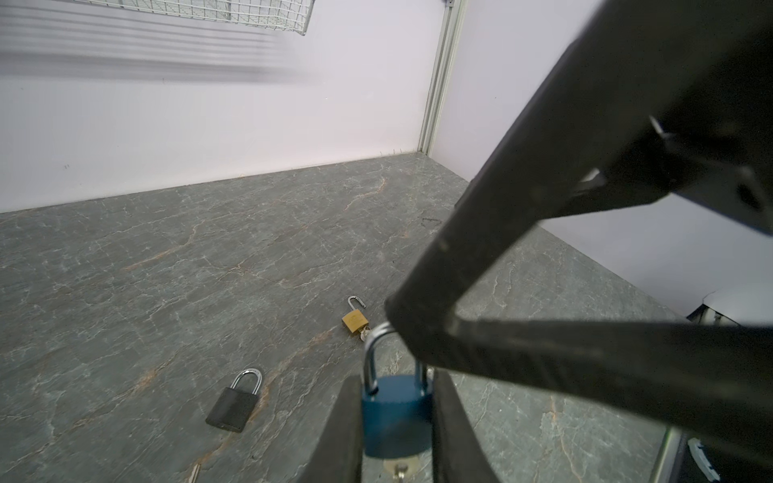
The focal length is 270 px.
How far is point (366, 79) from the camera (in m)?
0.670
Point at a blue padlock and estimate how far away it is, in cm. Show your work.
Position in the image: (395, 396)
Endpoints: (362, 391), (432, 391)
Span in pixels = 432 − 362 = 70 px
Physical span ≈ 2.2 cm
Depth = focal length × physical span / span in pixels = 270 × 2.2 / 70 = 8.5 cm
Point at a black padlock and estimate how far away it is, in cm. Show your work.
Position in the image: (229, 415)
Endpoints: (222, 391), (254, 407)
Span in pixels = √((254 − 222)² + (407 − 391)²) = 36 px
Physical span ≈ 3.3 cm
Depth = focal length × physical span / span in pixels = 270 × 3.3 / 36 = 24.8 cm
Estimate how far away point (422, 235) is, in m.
0.510
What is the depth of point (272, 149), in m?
0.611
